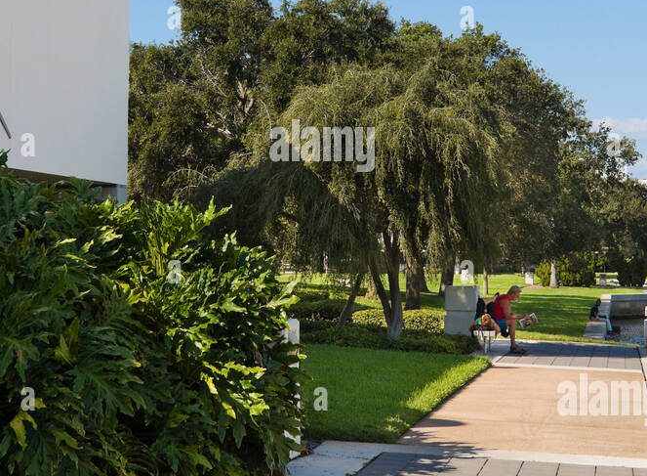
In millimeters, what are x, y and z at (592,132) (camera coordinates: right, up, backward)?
(12567, 4926, -45336)

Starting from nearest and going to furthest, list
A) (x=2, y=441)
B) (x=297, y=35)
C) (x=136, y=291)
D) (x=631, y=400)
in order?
(x=2, y=441) < (x=136, y=291) < (x=631, y=400) < (x=297, y=35)

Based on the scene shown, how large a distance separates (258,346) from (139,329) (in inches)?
40.7

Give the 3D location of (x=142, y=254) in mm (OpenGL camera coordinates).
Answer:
(-1451, -131, -7853)

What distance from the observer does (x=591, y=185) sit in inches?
1841

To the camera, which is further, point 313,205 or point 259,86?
point 259,86

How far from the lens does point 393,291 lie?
1968 centimetres

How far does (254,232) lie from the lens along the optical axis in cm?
1917

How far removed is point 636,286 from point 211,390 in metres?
62.6

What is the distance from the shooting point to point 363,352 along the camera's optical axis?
1744cm

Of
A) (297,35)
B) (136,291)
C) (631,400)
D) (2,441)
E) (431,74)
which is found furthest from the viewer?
(297,35)

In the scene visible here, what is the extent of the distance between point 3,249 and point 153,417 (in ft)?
5.14

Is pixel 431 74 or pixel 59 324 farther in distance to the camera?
pixel 431 74

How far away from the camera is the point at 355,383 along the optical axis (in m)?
13.1

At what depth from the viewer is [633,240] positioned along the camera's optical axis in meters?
72.0

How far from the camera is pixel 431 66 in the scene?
21.5 metres

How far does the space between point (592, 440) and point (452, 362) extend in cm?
666

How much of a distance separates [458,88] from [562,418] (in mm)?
11421

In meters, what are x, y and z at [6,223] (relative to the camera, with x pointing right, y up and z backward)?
(-2.30, 0.11, -7.07)

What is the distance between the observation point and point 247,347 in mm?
7779

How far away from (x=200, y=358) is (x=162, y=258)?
0.99 meters

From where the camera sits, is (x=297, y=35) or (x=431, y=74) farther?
(x=297, y=35)

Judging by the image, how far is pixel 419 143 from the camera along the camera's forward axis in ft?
56.7
